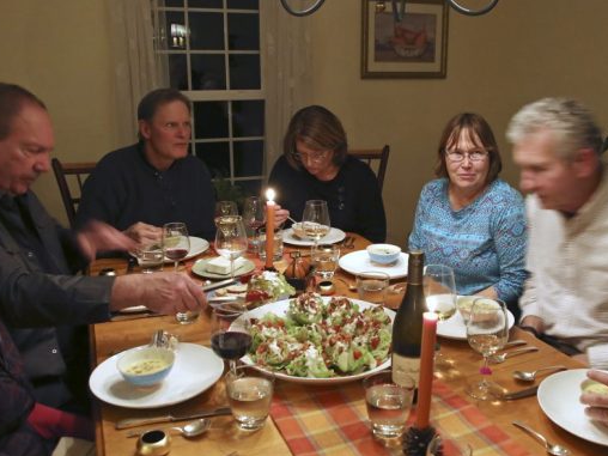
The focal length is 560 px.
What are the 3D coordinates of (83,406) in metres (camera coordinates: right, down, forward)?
(-0.64, 0.52, 1.70)

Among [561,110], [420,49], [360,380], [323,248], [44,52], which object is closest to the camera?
[360,380]

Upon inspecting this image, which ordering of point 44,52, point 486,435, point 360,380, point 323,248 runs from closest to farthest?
point 486,435 → point 360,380 → point 323,248 → point 44,52

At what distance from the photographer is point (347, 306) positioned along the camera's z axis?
1466 millimetres

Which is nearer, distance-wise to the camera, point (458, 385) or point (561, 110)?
point (458, 385)

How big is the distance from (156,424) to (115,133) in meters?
2.90

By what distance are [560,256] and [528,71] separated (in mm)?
3194

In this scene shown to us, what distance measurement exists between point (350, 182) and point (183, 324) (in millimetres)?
1481

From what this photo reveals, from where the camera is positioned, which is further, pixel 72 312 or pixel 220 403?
pixel 72 312

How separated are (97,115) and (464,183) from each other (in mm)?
2489

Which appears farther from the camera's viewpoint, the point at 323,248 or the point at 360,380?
the point at 323,248

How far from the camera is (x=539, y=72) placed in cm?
430

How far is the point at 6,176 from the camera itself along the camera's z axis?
181cm

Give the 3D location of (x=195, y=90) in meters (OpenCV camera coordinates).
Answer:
(-0.75, -0.96, 3.91)

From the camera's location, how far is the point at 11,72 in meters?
3.44

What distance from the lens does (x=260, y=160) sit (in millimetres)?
4175

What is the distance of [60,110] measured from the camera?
11.7 feet

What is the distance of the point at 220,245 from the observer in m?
1.88

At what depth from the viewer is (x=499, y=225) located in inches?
83.0

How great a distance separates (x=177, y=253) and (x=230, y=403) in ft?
2.88

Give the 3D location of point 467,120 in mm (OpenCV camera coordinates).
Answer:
(655, -432, 2204)

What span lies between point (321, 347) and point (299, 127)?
65.2 inches

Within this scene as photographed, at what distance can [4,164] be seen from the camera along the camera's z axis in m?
1.80
